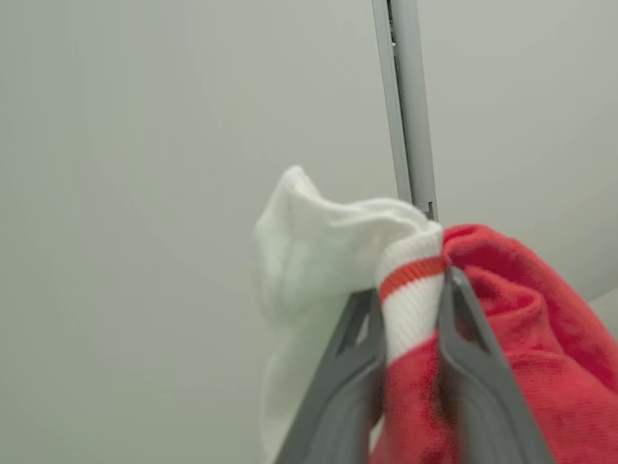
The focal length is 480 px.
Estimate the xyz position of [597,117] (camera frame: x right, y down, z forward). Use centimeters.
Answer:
(61.7, -25.3, 93.3)

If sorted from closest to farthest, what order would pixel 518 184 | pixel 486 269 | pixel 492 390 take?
pixel 492 390 → pixel 486 269 → pixel 518 184

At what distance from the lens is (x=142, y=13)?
57.8cm

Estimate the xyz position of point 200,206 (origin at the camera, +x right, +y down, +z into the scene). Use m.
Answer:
(-0.127, -0.030, 0.631)

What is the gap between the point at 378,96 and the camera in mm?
714

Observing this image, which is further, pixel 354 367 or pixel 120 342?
pixel 120 342

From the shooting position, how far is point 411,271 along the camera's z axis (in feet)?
0.287

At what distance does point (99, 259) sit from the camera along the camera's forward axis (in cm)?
59.4

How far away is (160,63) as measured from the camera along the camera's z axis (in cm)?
59.1

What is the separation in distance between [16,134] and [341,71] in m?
0.380

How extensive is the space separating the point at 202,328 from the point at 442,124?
1.555 ft

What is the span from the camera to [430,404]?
3.01 inches

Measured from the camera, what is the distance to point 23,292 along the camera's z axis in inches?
22.39

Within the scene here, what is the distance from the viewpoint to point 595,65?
90.1 cm

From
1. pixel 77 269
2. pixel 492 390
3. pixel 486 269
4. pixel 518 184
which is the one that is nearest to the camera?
pixel 492 390

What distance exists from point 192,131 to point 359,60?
254mm

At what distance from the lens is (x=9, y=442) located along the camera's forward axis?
58.0cm

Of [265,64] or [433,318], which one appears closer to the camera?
[433,318]

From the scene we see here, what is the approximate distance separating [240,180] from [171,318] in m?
0.189

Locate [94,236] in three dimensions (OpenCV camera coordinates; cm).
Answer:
(-22.8, 0.6, 59.0)

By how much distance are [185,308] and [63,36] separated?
32.0 cm

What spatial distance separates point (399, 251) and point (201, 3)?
59.1 cm

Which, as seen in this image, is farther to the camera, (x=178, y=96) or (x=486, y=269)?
(x=178, y=96)
